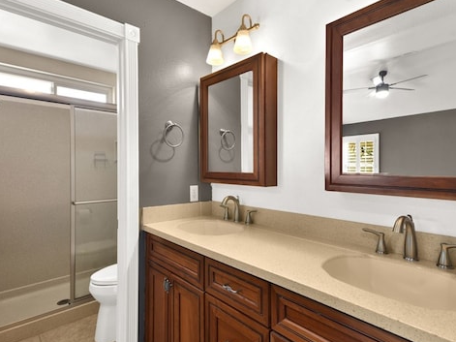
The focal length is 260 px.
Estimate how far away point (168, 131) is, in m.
1.850
